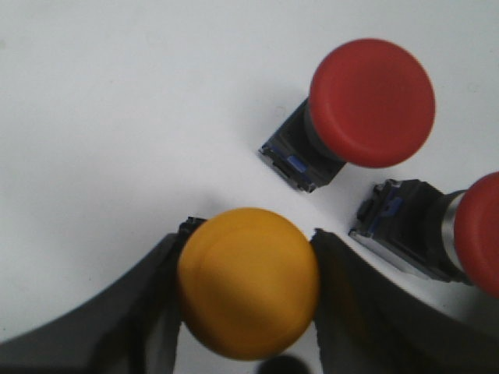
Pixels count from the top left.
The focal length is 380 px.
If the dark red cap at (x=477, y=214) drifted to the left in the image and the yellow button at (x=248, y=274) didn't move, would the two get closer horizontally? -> Yes
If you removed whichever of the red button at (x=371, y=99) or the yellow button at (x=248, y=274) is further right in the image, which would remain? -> The yellow button
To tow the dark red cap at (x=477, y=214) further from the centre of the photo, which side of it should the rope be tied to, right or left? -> Right
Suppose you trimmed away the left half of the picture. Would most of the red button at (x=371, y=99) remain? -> Yes
